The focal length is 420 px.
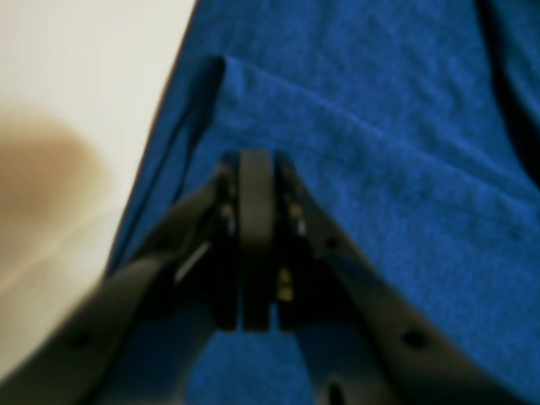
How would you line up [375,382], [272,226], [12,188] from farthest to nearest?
[12,188] → [272,226] → [375,382]

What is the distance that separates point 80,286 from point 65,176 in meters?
0.045

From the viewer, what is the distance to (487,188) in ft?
0.713

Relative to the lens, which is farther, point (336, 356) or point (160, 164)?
point (160, 164)

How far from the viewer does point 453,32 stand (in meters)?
0.216

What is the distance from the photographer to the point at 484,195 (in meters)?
0.217

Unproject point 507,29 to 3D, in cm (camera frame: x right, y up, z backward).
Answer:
(12.1, 8.8, -22.0)

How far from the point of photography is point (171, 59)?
7.10 inches

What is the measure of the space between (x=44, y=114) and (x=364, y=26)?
0.149 meters

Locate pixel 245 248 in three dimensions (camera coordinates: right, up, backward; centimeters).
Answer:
(-0.6, -1.1, -9.9)

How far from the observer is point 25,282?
0.163 meters

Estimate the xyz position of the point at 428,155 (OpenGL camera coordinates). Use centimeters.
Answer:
(7.6, 2.3, -20.8)

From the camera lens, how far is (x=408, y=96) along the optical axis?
0.210 metres

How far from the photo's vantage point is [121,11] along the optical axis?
177mm

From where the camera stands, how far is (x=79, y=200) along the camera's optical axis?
0.169 meters

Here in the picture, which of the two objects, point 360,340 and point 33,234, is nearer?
point 360,340

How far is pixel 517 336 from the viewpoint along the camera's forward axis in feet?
0.717

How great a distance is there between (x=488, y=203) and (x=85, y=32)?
20.5 cm

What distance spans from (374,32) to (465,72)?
5.3 cm

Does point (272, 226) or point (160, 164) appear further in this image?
point (160, 164)

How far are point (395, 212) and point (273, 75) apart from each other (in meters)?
0.086

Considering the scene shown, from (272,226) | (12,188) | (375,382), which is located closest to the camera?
(375,382)

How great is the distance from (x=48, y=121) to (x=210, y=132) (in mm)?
66
